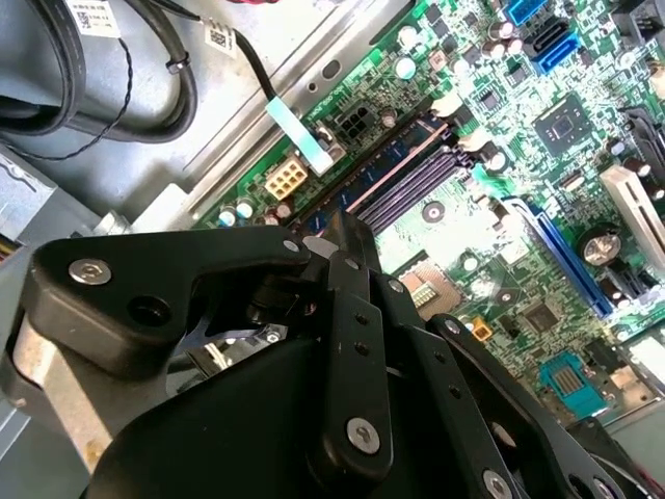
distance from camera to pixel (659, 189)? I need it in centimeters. 20.2cm
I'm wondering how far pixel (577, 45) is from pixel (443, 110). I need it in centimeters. 6.3cm
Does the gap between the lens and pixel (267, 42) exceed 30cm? no
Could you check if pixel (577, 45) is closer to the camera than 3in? no
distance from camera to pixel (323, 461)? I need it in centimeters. 6.0cm
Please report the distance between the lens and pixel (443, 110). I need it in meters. 0.172m
